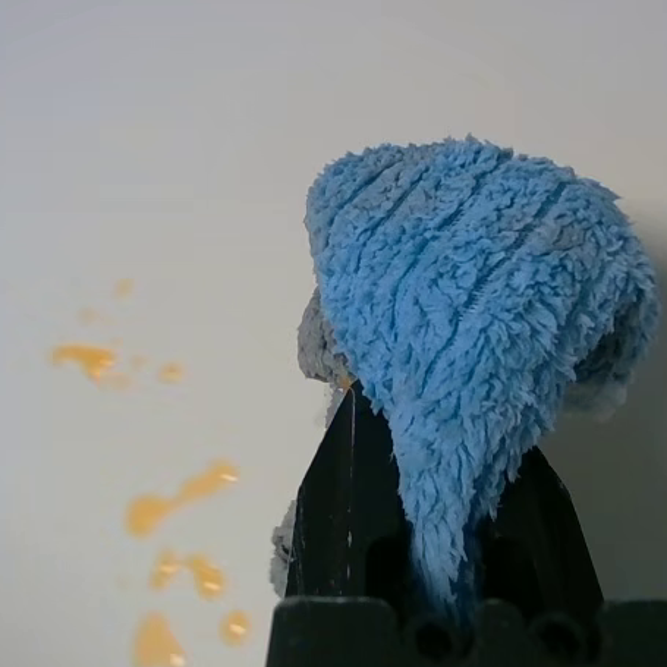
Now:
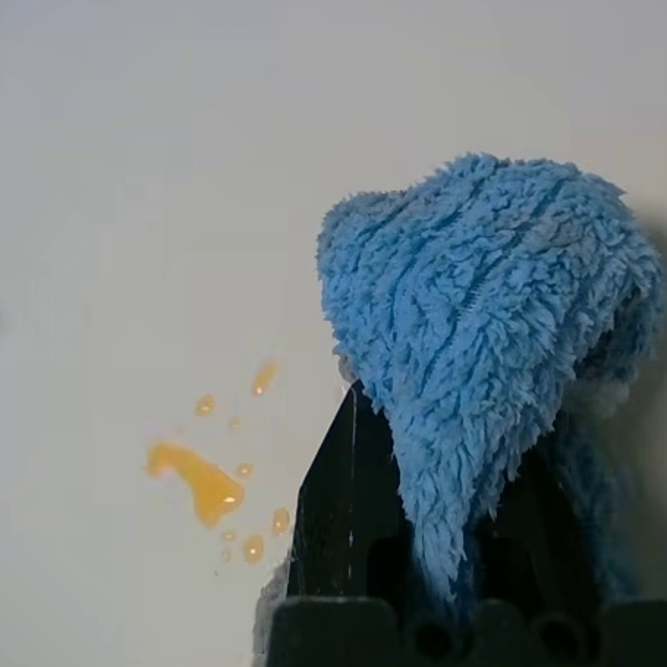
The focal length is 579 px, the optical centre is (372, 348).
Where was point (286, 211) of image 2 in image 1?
[108, 200]
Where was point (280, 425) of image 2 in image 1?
[110, 329]
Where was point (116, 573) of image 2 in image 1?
[11, 456]
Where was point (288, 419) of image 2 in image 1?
[114, 324]
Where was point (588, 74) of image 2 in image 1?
[267, 89]
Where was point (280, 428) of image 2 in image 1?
[110, 331]
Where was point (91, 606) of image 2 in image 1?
out of view
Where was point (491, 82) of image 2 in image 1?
[221, 100]
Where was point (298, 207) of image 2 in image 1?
[115, 196]
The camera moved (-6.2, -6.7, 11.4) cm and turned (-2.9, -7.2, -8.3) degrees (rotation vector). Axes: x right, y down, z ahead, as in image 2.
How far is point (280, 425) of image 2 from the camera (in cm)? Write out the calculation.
Match in image 1: (110, 329)
Lens distortion: small
Corrected for the turn = (110, 329) rotated by (2.9, 7.2, 8.3) degrees = (199, 270)
Parallax in y = 270 - 425 = -155 px
Pixels from centre = 270 - 348 = -78 px
Depth = (focal length * move down - pixels from centre * move ahead) / parallax = (579 * (-6.7) - (-78) * 11.4) / (-155) = (-3879.3 - (-889.2)) / (-155) = -2990.1 / (-155) = 19.3 cm
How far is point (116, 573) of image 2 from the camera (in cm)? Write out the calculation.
Match in image 1: (11, 456)
Lens distortion: small
Corrected for the turn = (11, 456) rotated by (2.9, 7.2, 8.3) degrees = (98, 376)
Parallax in y = 376 - 573 = -197 px
Pixels from centre = 376 - 348 = 28 px
Depth = (focal length * move down - pixels from centre * move ahead) / parallax = (579 * (-6.7) - 28 * 11.4) / (-197) = (-3879.3 - 319.2) / (-197) = -4198.5 / (-197) = 21.3 cm
